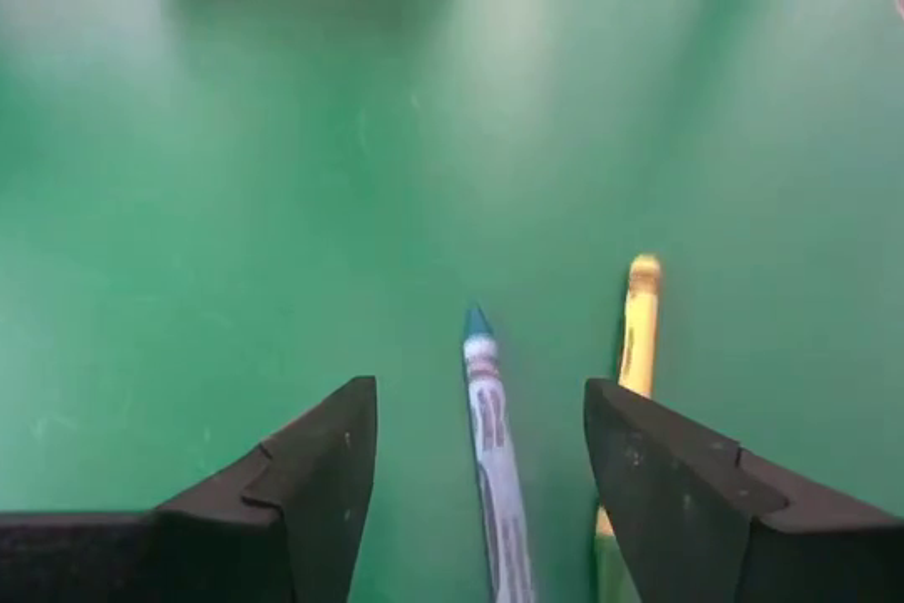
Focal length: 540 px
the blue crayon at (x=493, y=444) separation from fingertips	2.2 cm.
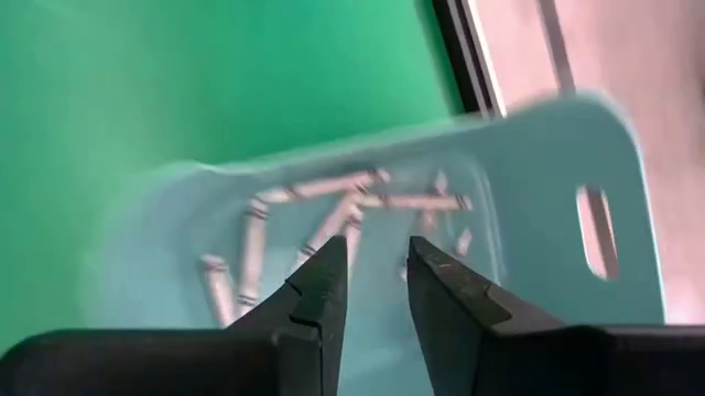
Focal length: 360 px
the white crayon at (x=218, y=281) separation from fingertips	17.5 cm.
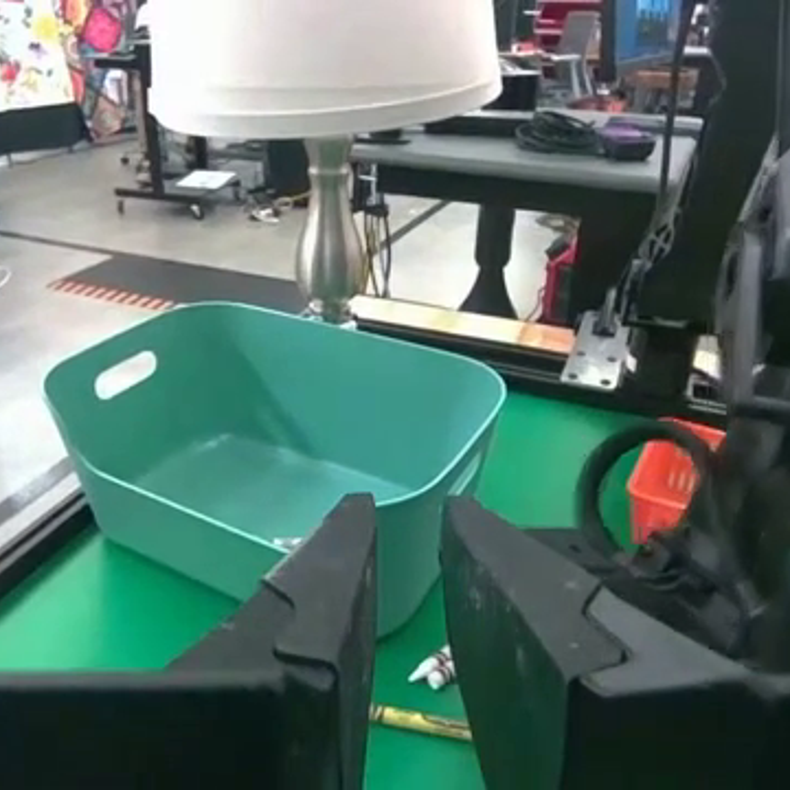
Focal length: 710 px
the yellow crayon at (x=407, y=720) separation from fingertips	29.5 cm.
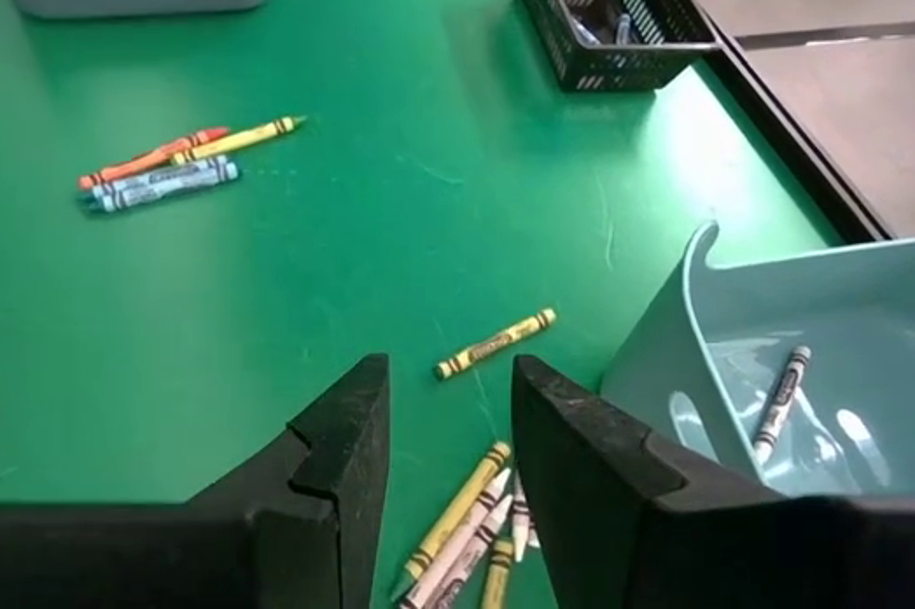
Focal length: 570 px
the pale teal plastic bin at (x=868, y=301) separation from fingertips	37.1 cm.
